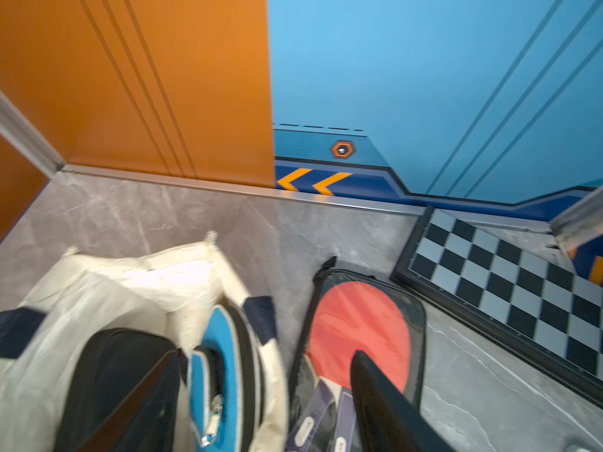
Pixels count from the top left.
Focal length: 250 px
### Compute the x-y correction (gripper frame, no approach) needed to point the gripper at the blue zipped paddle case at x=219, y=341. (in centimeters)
left: 5.4 cm, then down: 15.7 cm

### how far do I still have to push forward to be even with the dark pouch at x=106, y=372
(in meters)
0.120 m

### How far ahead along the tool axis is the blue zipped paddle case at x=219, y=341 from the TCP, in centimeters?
14.0 cm

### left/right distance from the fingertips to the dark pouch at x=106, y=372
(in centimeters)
left: 18.0 cm

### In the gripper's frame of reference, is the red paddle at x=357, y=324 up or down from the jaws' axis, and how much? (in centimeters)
down: 22.7 cm

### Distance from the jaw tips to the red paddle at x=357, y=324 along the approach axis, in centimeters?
22.9 cm

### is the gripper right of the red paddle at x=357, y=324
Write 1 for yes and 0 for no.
0

